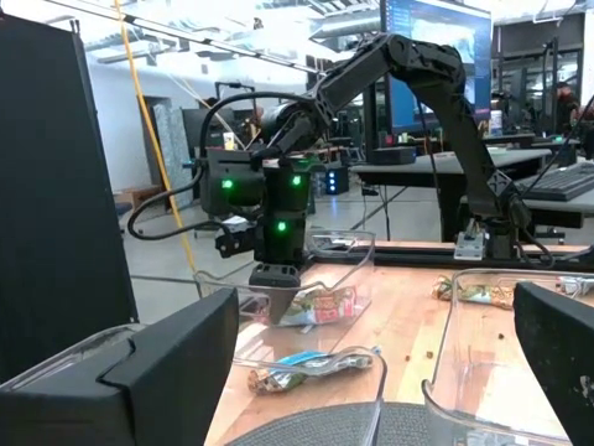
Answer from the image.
From the camera's viewpoint, is the spot at pixel [391, 179] closer in than the spot at pixel [281, 125]? Reply YES or NO.
Answer:
NO
Based on this photo, what's the distance between the spot at pixel [281, 125] and the spot at pixel [391, 179]?
Answer:
0.81 m
Distance of the spot at pixel [92, 157] from the lens?
Answer:
2.27 m
Find the distance between the spot at pixel [125, 135] and the camera.
Answer:
5.36 m
